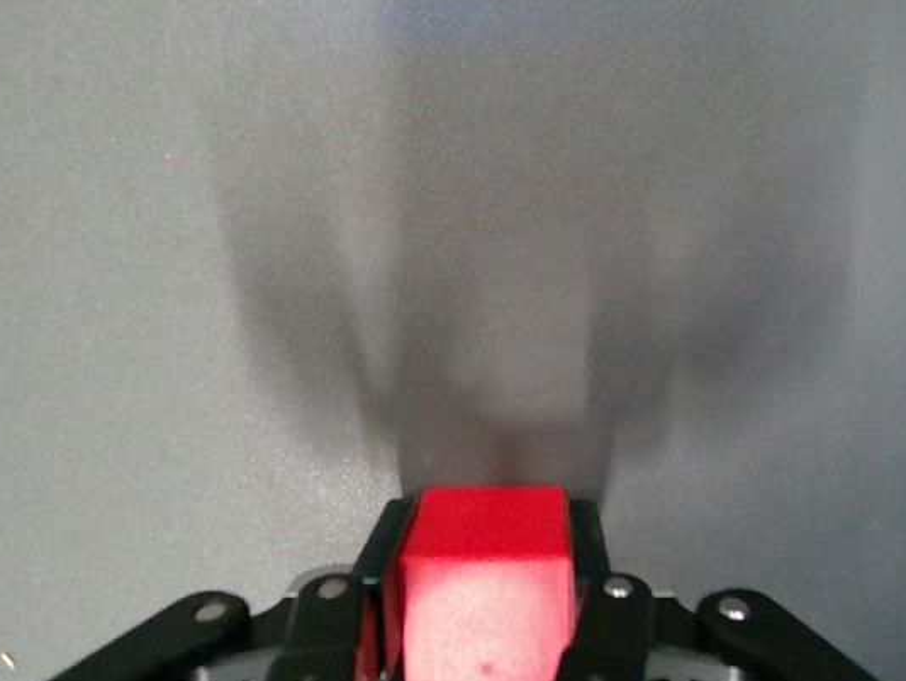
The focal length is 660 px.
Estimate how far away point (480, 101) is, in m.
0.138
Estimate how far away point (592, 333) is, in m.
0.153
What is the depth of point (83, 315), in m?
0.143
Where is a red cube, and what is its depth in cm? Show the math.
Location: (487, 554)
Edges: (405, 601), (574, 597)
Apparent size = sqrt((574 - 405)^2 + (601 - 597)^2) = 169 px
Actual size: about 3.2 cm
Depth = focal length * actual size / apparent size = 660 * 3.2 / 169 = 12.5 cm
